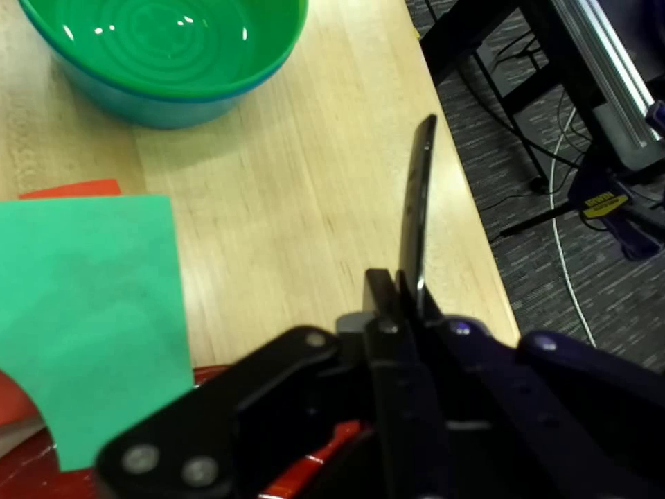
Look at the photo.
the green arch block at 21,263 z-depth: 13.8 centimeters
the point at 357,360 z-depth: 12.1 centimeters
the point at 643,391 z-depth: 10.5 centimeters
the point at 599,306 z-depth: 176.4 centimeters
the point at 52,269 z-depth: 14.0 centimeters
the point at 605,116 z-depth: 54.6 centimeters
